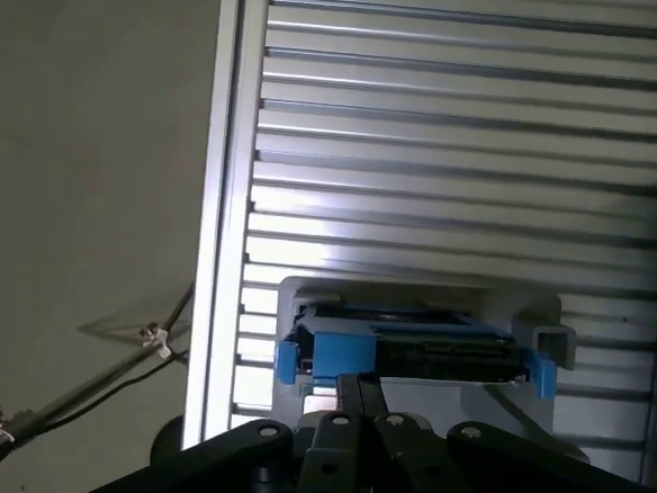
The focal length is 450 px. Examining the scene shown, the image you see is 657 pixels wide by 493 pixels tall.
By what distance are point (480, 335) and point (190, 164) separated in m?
1.08

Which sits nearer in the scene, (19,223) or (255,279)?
(255,279)

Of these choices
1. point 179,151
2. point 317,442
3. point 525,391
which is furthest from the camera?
point 179,151

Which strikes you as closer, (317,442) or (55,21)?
(317,442)

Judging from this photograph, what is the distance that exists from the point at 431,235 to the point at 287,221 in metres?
0.11

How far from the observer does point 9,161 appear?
1.23 metres

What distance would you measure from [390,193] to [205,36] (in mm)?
1056

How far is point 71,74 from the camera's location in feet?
3.97

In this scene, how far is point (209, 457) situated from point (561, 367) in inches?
11.65

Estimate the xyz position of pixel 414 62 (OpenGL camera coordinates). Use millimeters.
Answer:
(67, 144, -351)

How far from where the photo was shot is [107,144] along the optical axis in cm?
119.0

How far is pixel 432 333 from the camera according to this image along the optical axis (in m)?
0.22

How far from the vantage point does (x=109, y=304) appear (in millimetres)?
1174

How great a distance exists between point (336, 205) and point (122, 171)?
39.97 inches

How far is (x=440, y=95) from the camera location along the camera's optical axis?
35.0cm

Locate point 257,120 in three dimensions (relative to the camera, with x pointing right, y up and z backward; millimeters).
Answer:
(-57, 100, -356)

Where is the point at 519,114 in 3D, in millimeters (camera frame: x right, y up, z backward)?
(148, 103, -349)

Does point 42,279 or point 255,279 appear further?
point 42,279

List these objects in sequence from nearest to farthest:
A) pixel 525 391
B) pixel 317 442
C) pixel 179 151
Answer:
1. pixel 317 442
2. pixel 525 391
3. pixel 179 151

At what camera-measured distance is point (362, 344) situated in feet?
0.62

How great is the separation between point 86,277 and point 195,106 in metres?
0.54

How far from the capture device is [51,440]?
1160mm

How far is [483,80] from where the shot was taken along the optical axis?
1.147 ft
